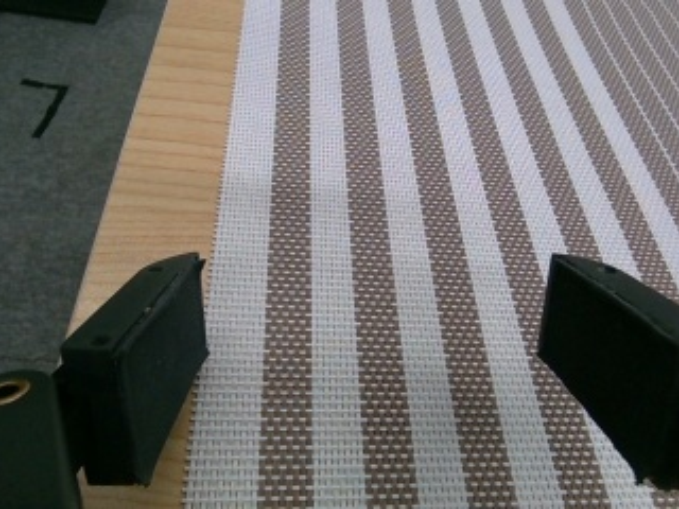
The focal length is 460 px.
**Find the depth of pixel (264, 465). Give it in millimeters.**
97 mm

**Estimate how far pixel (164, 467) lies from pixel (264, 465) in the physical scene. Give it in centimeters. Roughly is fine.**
2 cm

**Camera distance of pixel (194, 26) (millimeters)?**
168 mm

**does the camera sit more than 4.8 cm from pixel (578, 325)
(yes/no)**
yes

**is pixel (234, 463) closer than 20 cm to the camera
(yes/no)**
yes

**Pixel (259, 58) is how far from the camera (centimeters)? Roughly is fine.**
16 cm

